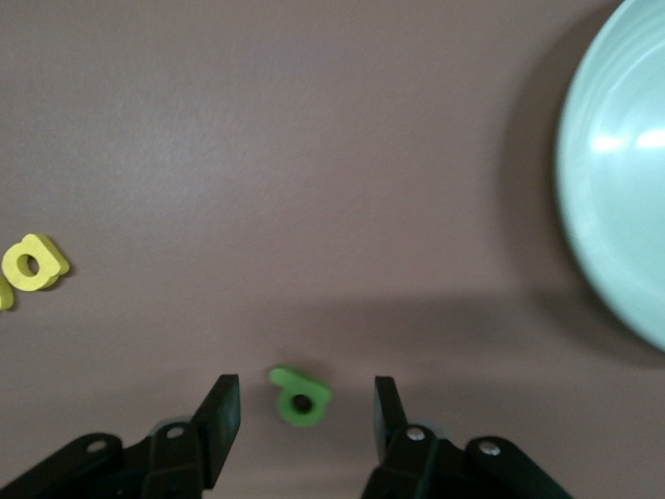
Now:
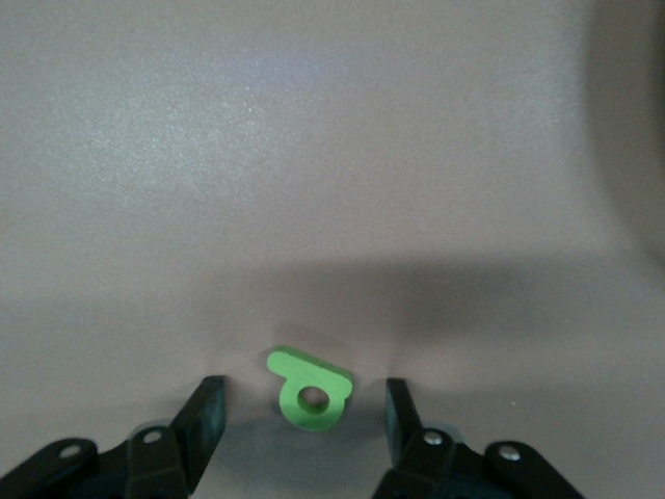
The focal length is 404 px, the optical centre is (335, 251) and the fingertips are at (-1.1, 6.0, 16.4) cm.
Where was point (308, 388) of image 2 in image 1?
[299, 395]
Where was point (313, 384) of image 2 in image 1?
[303, 393]
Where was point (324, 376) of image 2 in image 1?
[312, 388]
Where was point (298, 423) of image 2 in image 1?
[291, 420]
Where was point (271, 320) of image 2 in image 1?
[273, 345]
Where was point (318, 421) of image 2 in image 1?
[306, 419]
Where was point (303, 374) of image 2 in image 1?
[296, 386]
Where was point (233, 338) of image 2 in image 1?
[244, 356]
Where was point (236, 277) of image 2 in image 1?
[246, 310]
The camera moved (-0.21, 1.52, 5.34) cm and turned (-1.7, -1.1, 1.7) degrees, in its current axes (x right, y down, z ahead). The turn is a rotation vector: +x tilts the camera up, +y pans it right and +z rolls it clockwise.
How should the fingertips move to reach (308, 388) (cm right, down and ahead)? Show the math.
In image 1: (299, 395)
Lens distortion: small
Without the rotation = (299, 395) rotated by (1.7, 1.1, -1.7) degrees = (311, 382)
Shift in y = 382 − 388 = -6 px, too small to triangulate
Estimated depth ≈ 15.3 cm
Right of the camera = (x − centre x) × depth / focal length = (308 − 335) × 15.3 / 404 = -1.0 cm
Down from the camera = (y − centre y) × depth / focal length = (388 − 251) × 15.3 / 404 = 5.2 cm
Offset = (right, down, depth) − fingertips = (-1.0, 5.2, 15.3) − (-1.1, 6.0, 16.4) = (0.1, -0.8, -1.1) cm
Between the fingers? yes
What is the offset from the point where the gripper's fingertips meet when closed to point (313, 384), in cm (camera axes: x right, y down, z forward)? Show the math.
In image 1: (303, 393)
Lens distortion: small
Without the rotation = (303, 393) rotated by (1.7, 1.1, -1.7) degrees = (315, 380)
Shift in y = 380 − 384 = -4 px, too small to triangulate
Estimated depth ≈ 14.6 cm
Right of the camera = (x − centre x) × depth / focal length = (313 − 335) × 14.6 / 404 = -0.8 cm
Down from the camera = (y − centre y) × depth / focal length = (384 − 251) × 14.6 / 404 = 4.8 cm
Offset = (right, down, depth) − fingertips = (-0.8, 4.8, 14.6) − (-1.1, 6.0, 16.4) = (0.3, -1.2, -1.8) cm
Between the fingers? maybe
